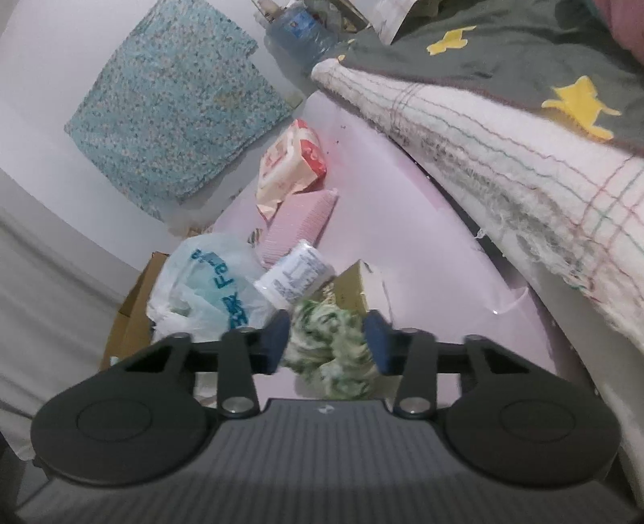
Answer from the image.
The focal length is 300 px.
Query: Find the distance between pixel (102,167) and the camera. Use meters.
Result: 1.53 meters
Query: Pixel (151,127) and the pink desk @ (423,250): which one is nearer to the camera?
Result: the pink desk @ (423,250)
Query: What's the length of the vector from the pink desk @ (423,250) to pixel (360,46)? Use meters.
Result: 0.38 meters
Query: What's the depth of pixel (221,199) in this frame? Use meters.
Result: 1.89 meters
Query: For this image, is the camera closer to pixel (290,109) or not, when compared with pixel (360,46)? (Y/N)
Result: N
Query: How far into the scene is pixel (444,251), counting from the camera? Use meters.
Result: 0.18 meters
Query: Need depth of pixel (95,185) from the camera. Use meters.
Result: 1.50 meters
